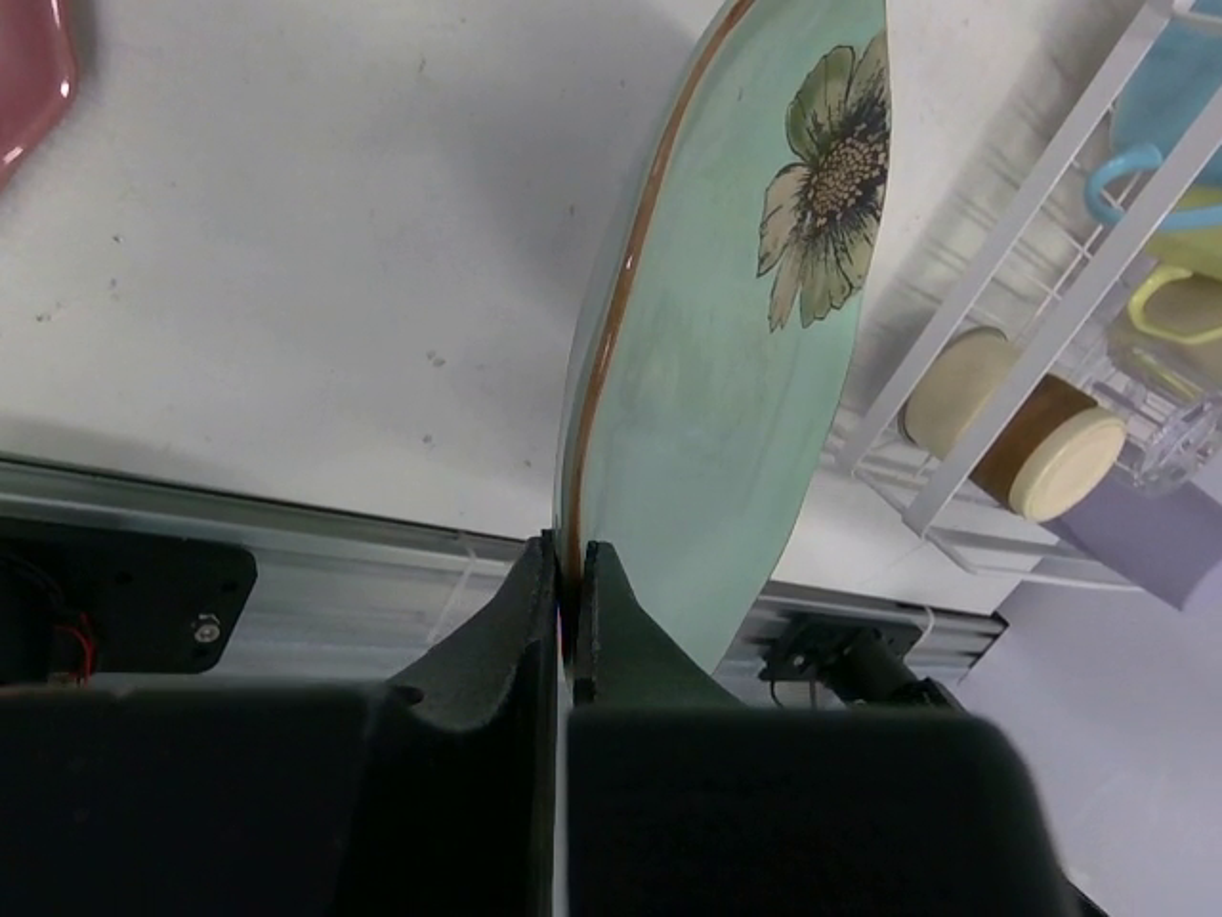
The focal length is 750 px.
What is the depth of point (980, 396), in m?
0.372
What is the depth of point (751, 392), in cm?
22.6
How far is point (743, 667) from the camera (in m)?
0.598
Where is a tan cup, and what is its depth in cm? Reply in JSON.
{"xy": [1058, 447], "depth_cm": 34.9}
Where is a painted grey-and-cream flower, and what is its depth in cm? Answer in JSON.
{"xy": [825, 199], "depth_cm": 22.5}
